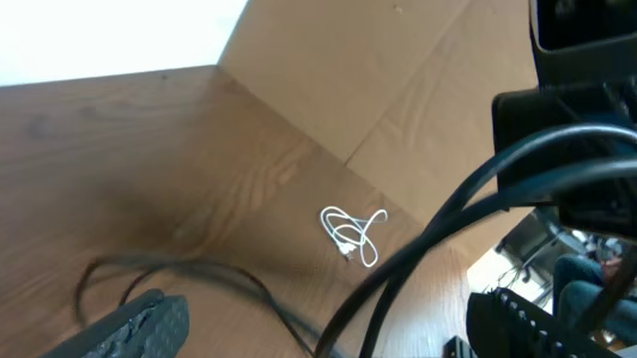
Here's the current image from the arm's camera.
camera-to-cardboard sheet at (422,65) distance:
33 inches.
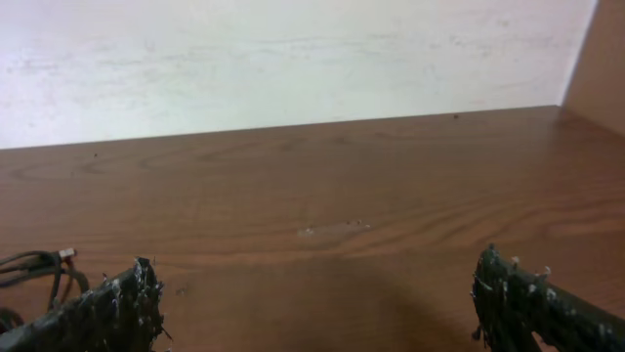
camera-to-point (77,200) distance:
17 inches.
